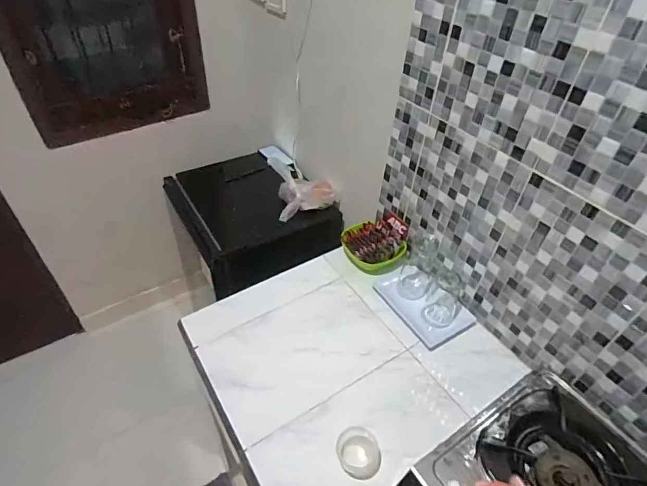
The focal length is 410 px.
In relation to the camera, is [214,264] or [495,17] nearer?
[495,17]

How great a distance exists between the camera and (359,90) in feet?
4.096

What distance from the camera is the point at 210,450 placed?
143.6cm

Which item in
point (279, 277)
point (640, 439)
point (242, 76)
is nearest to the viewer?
point (640, 439)

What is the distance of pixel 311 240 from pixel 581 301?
0.729 m

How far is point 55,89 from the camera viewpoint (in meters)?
1.234

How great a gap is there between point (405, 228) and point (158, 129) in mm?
1023

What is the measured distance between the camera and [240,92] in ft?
5.117

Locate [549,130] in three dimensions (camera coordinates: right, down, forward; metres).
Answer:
(0.363, -0.181, 0.663)

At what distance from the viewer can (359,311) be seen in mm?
965

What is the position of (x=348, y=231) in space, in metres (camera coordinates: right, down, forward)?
(0.064, -0.029, 1.053)

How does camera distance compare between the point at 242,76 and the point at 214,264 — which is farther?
the point at 242,76

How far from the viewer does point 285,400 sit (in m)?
0.802

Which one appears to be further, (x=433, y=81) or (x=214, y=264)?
(x=214, y=264)

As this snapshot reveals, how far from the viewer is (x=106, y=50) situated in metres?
1.287

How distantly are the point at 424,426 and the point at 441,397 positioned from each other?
7.1 cm

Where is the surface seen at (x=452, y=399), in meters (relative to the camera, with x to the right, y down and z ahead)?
(0.248, 0.301, 0.797)

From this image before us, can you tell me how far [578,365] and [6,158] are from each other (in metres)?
1.618

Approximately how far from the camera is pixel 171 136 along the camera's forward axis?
155.4 centimetres

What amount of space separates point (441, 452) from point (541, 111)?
561 mm

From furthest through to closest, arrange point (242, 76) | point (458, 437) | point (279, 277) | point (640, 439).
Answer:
point (242, 76) → point (279, 277) → point (640, 439) → point (458, 437)

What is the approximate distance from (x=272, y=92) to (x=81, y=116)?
67.9 centimetres

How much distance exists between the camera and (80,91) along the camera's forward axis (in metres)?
1.294
